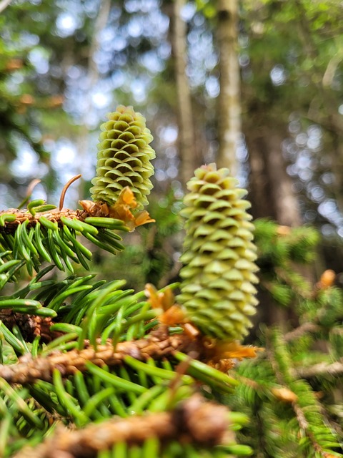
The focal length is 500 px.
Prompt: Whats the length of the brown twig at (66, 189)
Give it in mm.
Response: In the real world, the longest dimension of the brown twig at (66, 189) is about 12 mm.

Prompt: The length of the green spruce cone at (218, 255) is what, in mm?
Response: Based on the photo, the length of the green spruce cone at (218, 255) is estimated at 41 mm.

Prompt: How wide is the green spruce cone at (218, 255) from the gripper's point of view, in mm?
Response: The width of the green spruce cone at (218, 255) is 17 mm.

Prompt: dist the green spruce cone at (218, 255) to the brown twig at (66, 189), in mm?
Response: Between the green spruce cone at (218, 255) and the brown twig at (66, 189), the distance is 53 mm.

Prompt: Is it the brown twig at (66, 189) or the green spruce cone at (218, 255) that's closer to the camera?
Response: Checking the brown twig at (66, 189) against the green spruce cone at (218, 255), the one with less depth is the green spruce cone.

